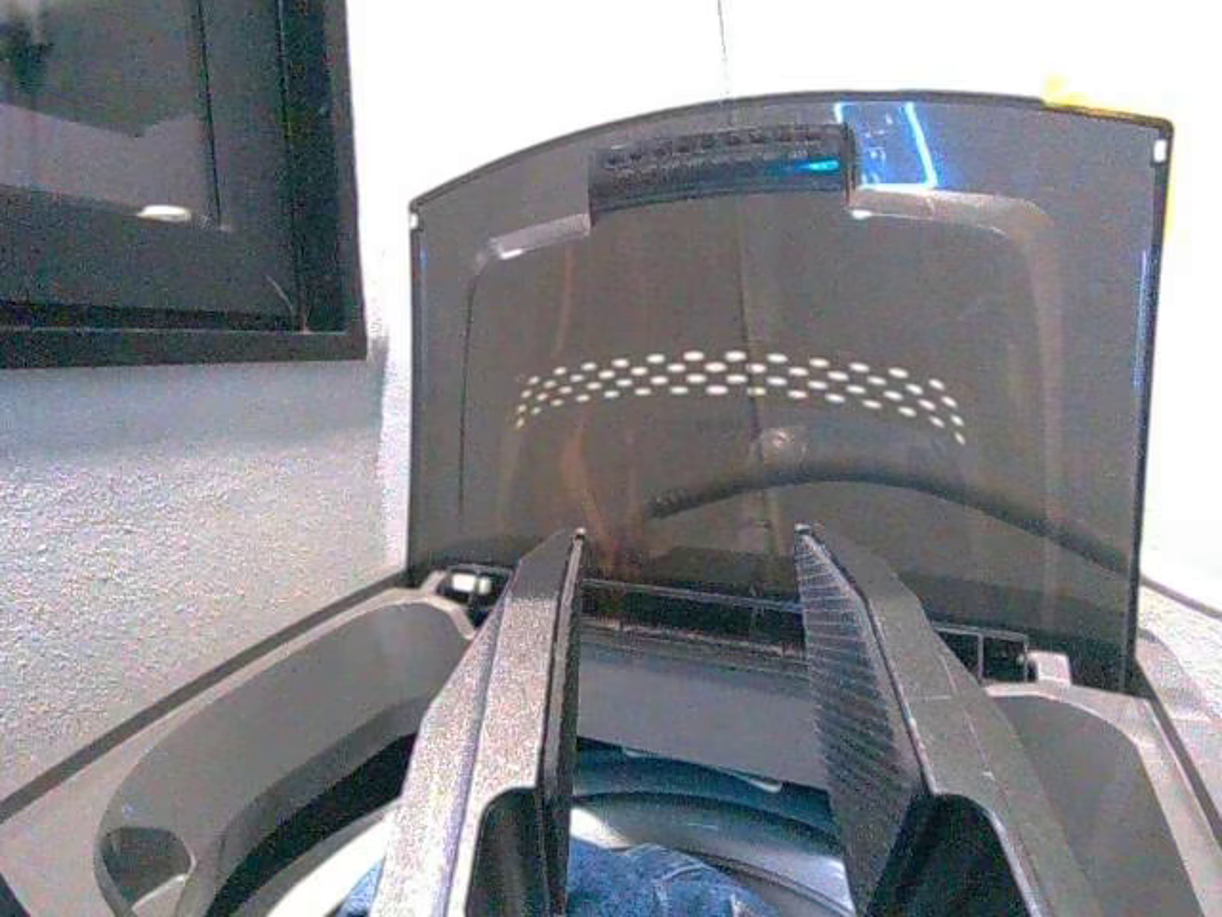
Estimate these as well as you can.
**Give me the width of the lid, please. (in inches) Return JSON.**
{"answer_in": 10.4}

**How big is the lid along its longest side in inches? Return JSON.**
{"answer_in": 16.0}

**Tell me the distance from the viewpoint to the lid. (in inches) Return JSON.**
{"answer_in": 16.8}

